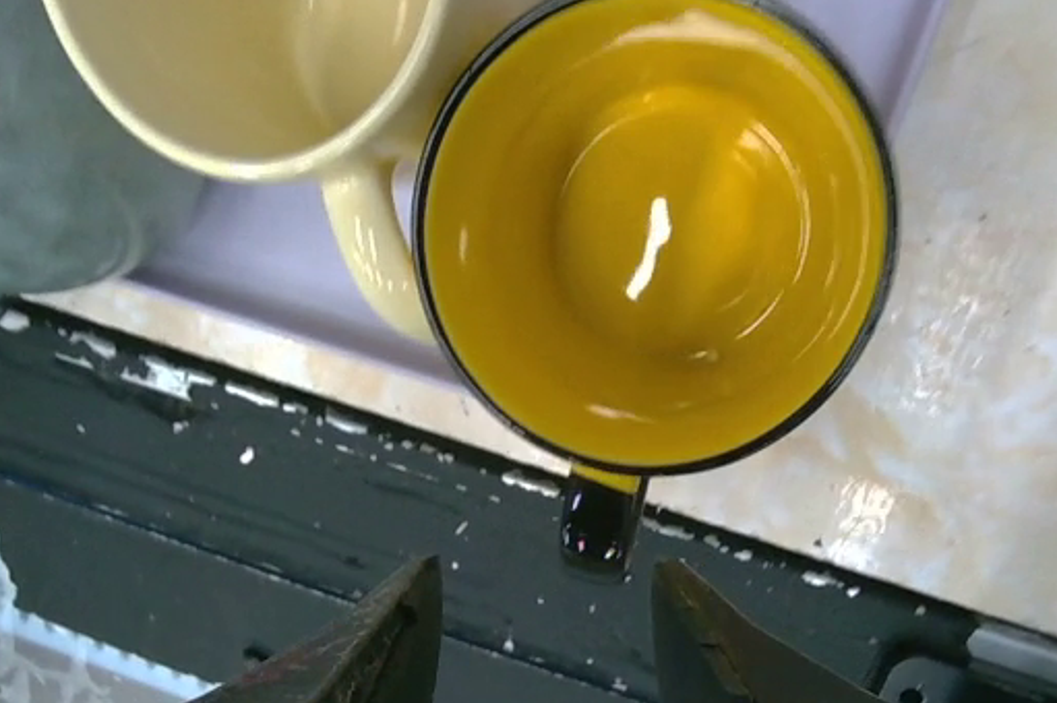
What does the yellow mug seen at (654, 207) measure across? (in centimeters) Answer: 8.3 cm.
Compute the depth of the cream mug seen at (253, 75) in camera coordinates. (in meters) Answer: 0.192 m.
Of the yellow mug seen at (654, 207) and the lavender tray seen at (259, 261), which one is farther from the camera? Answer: The lavender tray.
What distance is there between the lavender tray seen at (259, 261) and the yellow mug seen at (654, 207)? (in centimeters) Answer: 12.4 cm.
